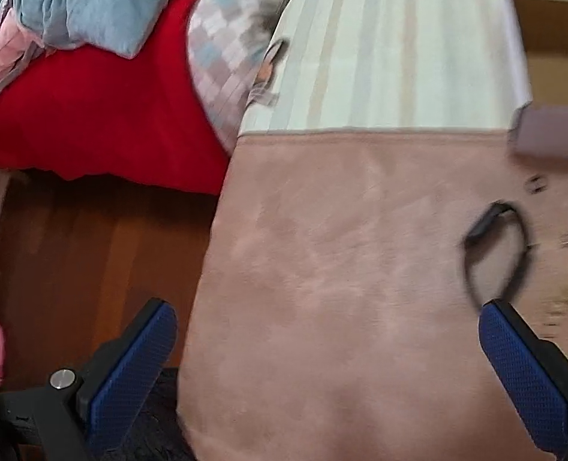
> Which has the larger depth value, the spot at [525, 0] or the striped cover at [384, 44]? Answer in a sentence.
Given the spot at [525, 0] and the striped cover at [384, 44], the farther one from the lens is the striped cover at [384, 44].
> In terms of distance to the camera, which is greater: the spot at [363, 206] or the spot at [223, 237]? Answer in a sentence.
Of the spot at [363, 206] and the spot at [223, 237], the one with the larger depth is the spot at [223, 237].
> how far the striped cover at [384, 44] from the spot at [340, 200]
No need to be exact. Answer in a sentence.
The distance separating the striped cover at [384, 44] and the spot at [340, 200] is roughly 7 inches.
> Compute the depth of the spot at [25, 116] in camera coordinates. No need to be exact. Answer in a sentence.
Measured from the camera, the spot at [25, 116] is 25 inches away.
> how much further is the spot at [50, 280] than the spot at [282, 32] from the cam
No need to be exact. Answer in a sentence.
In this image, the spot at [50, 280] is behind the spot at [282, 32] by roughly 30 inches.
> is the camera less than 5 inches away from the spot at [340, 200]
no
